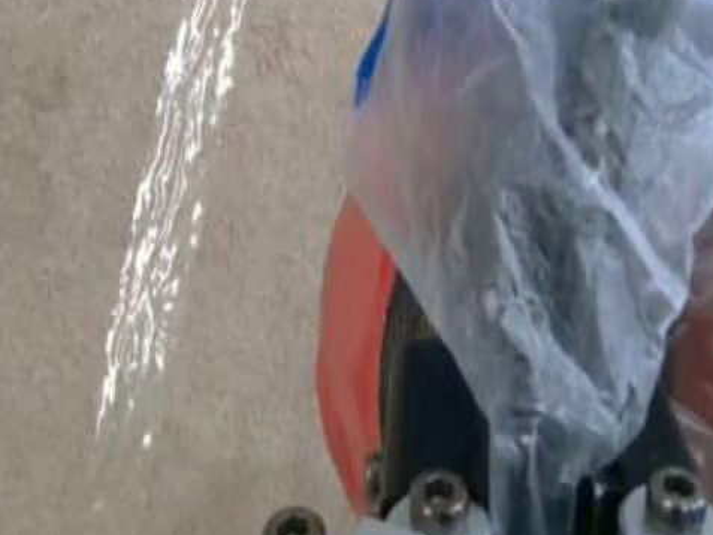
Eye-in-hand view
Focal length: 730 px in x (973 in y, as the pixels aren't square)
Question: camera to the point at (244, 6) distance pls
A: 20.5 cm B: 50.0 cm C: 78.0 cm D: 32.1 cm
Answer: B

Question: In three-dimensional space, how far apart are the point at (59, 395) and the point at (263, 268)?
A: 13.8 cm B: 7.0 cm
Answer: A

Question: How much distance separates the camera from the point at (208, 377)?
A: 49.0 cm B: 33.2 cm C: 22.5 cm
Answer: A

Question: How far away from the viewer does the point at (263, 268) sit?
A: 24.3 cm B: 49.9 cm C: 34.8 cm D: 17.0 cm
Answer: B

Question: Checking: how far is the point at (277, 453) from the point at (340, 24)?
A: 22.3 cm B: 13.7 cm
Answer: A

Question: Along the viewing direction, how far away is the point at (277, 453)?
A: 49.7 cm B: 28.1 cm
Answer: A

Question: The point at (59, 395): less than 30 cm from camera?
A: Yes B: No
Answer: B

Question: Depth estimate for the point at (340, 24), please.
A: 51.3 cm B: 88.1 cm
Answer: A

